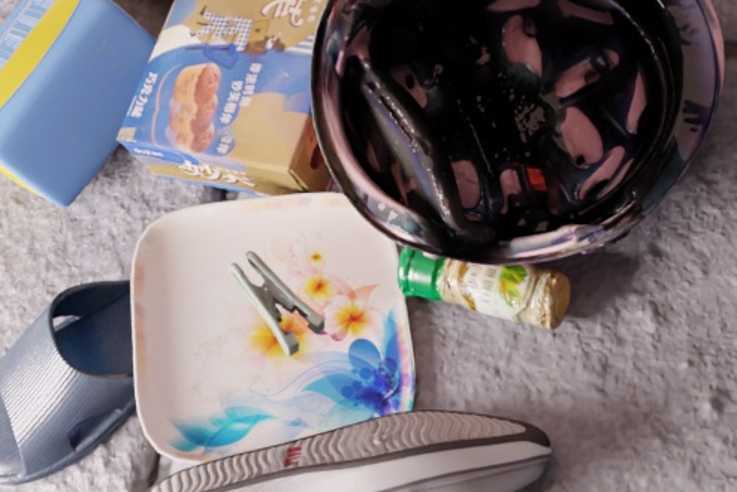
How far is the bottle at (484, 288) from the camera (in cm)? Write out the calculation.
Opposite edges: (397, 273), (569, 303)
Actual size ≈ 11.5 cm
Apparent size = √((569 − 397)² + (303 − 273)²) = 175 px
Focal length ≈ 1370 px
Distance = focal length × actual size ÷ apparent size = 1370 × 11.5 ÷ 175 = 90.0 cm
